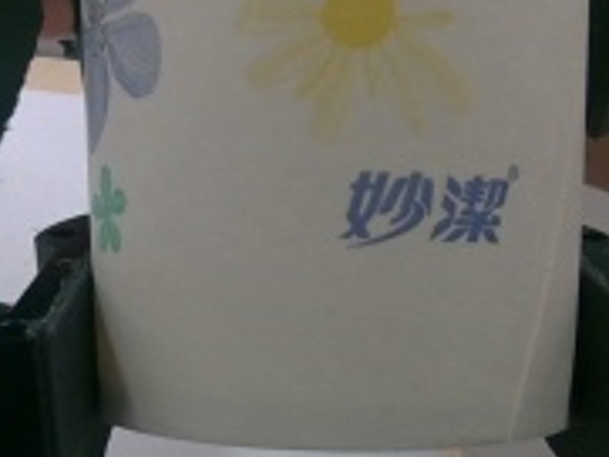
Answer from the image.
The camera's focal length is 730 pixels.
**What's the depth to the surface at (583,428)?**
0.075 m

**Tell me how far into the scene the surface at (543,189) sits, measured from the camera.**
0.063 m

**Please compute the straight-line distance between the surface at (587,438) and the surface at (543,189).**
0.028 m

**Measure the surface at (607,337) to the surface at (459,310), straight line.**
0.019 m

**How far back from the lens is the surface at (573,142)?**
0.066 m

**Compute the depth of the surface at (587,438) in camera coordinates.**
0.074 m

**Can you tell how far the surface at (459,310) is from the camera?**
0.060 m

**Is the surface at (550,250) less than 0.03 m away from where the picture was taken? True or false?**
false

